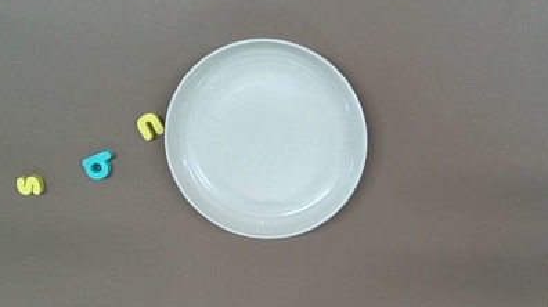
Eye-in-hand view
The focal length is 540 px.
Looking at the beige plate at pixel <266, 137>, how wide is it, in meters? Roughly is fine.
Around 0.20 m across.

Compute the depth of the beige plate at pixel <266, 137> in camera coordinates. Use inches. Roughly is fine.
Roughly 21 in from the viewpoint.

